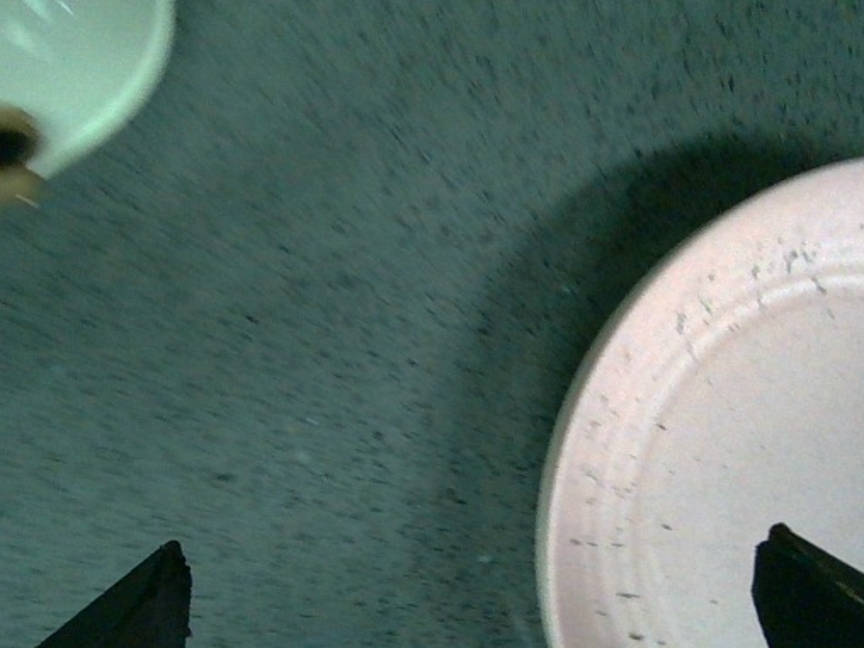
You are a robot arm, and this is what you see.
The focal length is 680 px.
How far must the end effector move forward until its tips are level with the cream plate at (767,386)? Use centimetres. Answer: About 11.9 cm, forward only.
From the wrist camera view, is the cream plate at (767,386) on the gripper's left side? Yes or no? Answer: no
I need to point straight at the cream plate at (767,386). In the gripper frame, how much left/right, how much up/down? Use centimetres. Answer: The gripper should go 11.0 cm right and 3.4 cm down.
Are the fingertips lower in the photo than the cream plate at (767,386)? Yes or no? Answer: Yes.
